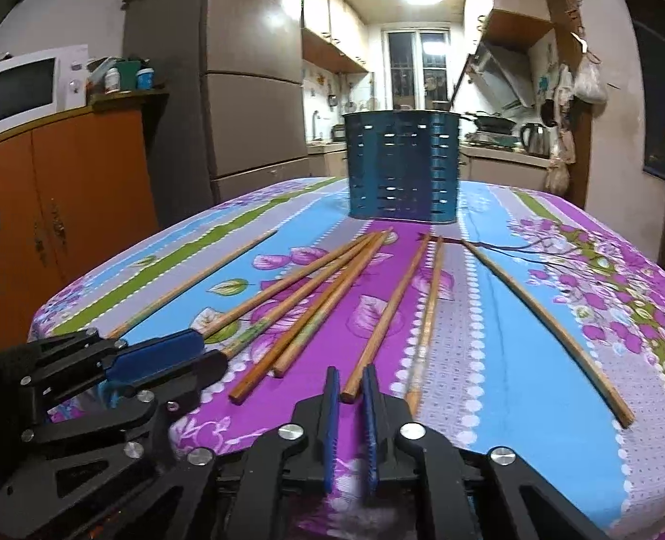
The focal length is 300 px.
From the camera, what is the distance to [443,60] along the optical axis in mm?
2648

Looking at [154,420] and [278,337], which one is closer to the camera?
[154,420]

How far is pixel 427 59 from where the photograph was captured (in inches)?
106.44

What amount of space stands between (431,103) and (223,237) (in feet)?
11.40

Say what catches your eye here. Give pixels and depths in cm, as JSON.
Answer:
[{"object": "chopstick", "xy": [389, 315], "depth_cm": 17.4}]

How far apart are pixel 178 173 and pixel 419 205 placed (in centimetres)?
88.4

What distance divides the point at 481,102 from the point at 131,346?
352.7cm

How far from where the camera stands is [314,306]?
0.19 m

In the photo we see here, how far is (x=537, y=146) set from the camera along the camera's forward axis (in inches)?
50.42

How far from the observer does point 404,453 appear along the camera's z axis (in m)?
0.07

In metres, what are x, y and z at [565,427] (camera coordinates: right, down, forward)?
(0.100, 0.065, 0.084)

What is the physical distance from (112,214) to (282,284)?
2.723ft

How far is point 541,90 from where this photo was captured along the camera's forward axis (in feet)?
4.32

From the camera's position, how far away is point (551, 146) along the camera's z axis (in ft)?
4.02

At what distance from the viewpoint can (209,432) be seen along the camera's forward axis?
0.345 feet

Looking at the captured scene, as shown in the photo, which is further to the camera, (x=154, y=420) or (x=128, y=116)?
(x=128, y=116)

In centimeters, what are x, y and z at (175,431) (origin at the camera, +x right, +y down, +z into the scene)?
(-7.3, 7.1, 10.6)
